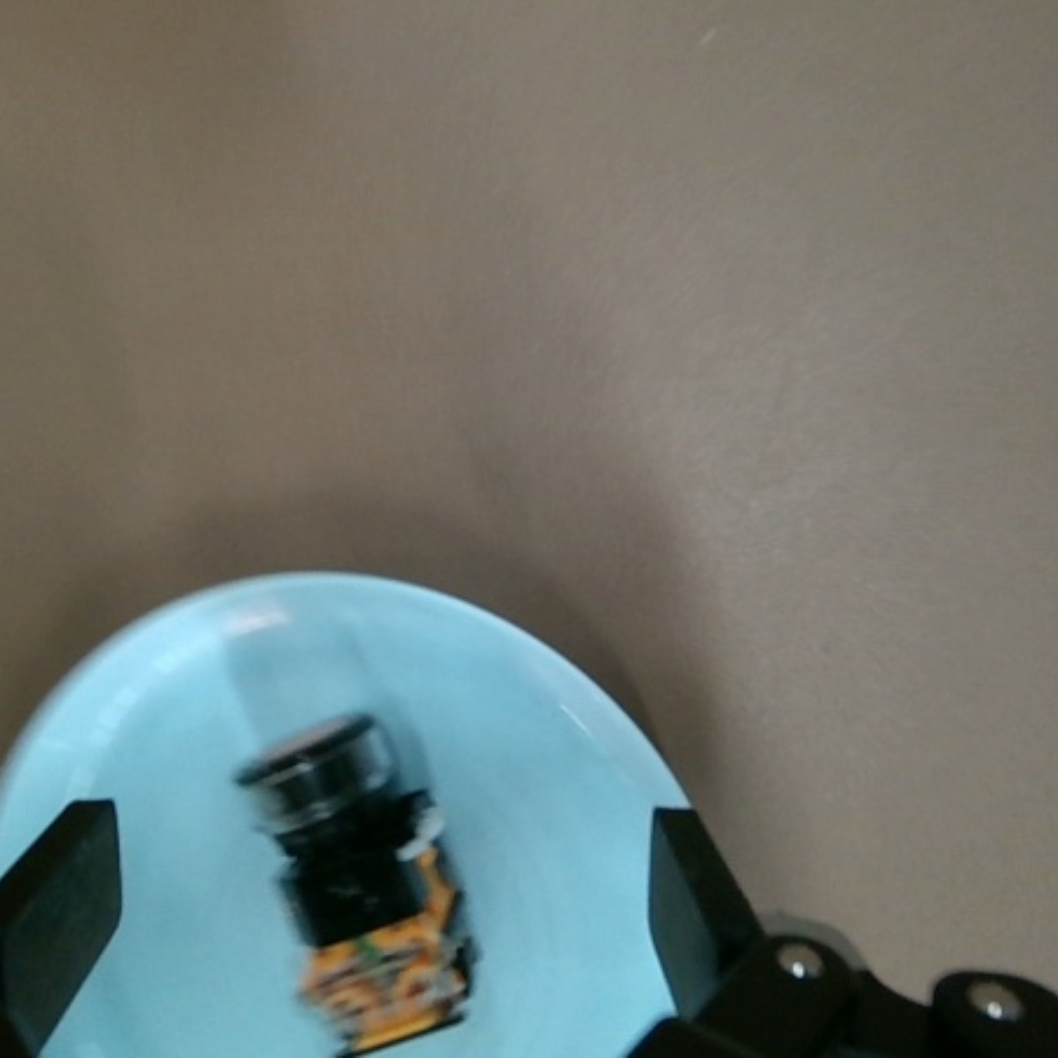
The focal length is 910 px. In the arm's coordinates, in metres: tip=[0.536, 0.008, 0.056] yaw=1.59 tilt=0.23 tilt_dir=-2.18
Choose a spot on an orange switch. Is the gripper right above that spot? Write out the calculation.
Orange switch: pixel (361, 895)
Going straight down, the gripper lands at: (447, 753)
Gap right in the image ≈ -0.013 m
Gap up in the image ≈ -0.024 m
Image right, in the arm's axes = (cos(yaw), sin(yaw)) = (cos(1.59), sin(1.59)) = (-0.019, 1.000)
Image up, in the arm's axes = (-sin(yaw), cos(yaw)) = (-1.000, -0.019)
Move = gap right * image right + gap up * image up = -0.013 * (-0.019, 1.000) + (-0.024) * (-1.000, -0.019) = (0.024, -0.013) m
Goal = tip + move = (0.536, 0.008) + (0.024, -0.013) = (0.560, -0.005) m
Distance to move = sqrt(0.024^2 + (-0.013)^2) = 0.027 m
Lined up (within 0.02 m)? 0.027 >= 0.02, so no
